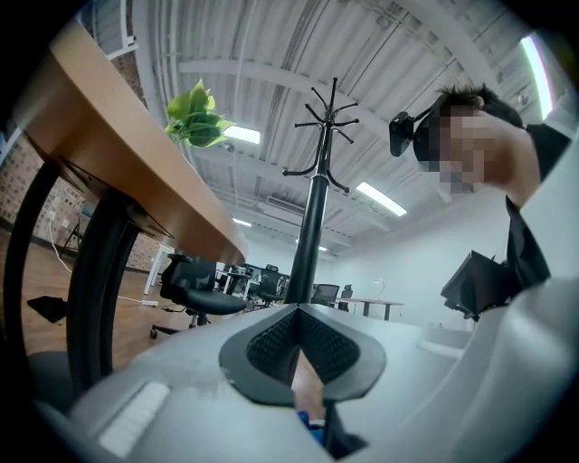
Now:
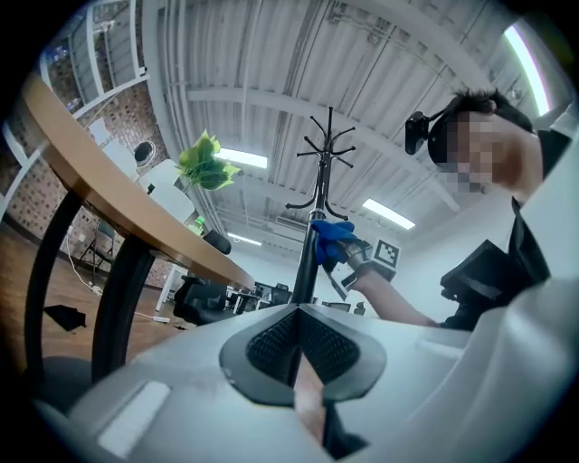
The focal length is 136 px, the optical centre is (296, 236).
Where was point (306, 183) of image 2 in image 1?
[300, 160]
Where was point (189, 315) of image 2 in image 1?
[177, 295]
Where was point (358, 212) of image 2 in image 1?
[351, 196]
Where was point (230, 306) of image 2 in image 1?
[219, 287]
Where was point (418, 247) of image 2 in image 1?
[407, 234]
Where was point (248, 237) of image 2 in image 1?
[237, 217]
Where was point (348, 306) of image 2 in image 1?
[337, 288]
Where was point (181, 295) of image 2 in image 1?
[168, 274]
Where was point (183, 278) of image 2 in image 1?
[169, 256]
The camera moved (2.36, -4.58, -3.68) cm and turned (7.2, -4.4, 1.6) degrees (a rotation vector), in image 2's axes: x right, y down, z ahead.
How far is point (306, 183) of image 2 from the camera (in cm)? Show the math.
Match in image 1: (300, 160)
Lens distortion: too large to triangulate
Depth by eye ≈ 270.4 cm
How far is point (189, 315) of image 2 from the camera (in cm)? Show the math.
Match in image 1: (177, 295)
Lens distortion: too large to triangulate
Depth by eye ≈ 65.6 cm
